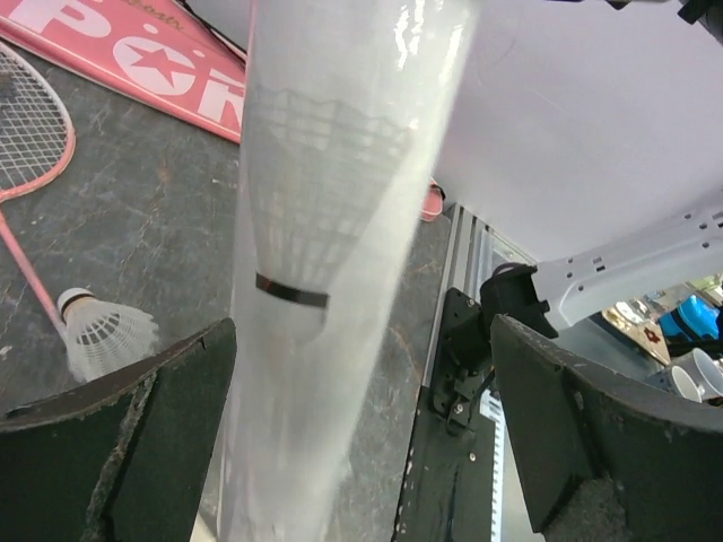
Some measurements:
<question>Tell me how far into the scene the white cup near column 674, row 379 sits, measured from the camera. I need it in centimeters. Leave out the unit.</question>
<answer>67.1</answer>
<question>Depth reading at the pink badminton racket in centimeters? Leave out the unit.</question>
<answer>41.3</answer>
